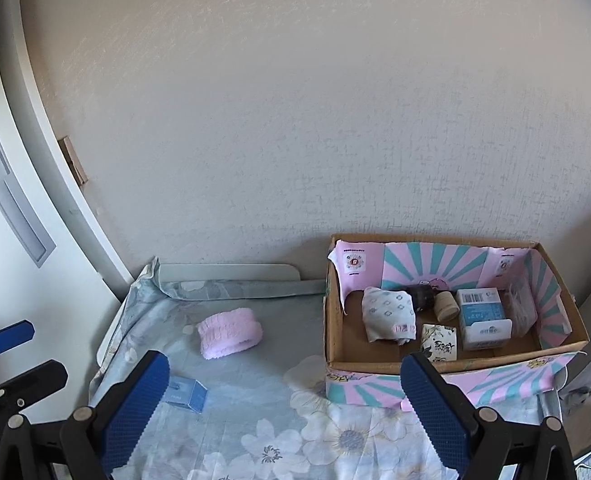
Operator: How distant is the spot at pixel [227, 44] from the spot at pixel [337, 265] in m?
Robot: 0.266 metres
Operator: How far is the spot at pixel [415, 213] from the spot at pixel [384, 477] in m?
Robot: 0.292 metres
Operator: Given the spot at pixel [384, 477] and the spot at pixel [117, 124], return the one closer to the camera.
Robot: the spot at pixel [384, 477]
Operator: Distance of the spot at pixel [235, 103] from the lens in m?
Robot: 0.253 metres
